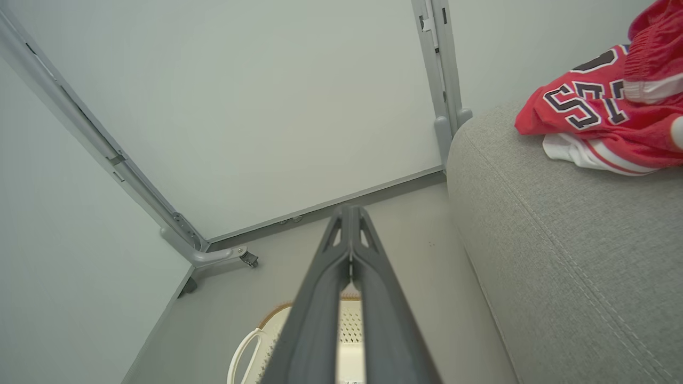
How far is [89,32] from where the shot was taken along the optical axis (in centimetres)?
64.3

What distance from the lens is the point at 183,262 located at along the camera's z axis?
879 mm

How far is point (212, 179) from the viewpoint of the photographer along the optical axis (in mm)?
878

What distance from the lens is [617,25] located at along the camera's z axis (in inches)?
24.05

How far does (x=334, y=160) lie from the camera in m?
0.832

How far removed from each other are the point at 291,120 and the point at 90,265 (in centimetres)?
63.0

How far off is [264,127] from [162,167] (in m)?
0.388

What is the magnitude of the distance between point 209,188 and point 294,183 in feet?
0.972

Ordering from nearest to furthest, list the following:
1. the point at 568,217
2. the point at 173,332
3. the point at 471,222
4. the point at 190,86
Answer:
the point at 568,217 < the point at 471,222 < the point at 190,86 < the point at 173,332

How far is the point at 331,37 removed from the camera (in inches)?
25.69

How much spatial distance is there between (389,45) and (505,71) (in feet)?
1.036

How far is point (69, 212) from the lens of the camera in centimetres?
61.0

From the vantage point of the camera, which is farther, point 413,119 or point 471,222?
point 413,119

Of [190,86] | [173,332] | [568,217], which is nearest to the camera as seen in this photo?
[568,217]

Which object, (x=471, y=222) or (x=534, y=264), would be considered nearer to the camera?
(x=534, y=264)

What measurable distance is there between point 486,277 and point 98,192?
3.034ft

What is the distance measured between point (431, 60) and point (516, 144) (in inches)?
17.36

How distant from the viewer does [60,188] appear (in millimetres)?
604

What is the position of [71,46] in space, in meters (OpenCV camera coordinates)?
(-0.721, -0.391, 0.658)

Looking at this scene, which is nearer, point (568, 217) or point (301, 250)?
point (568, 217)

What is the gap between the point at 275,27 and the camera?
643mm

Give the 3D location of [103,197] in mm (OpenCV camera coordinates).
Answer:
(-645, 16, 695)

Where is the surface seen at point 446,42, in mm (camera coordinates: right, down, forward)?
(268, -377, 651)
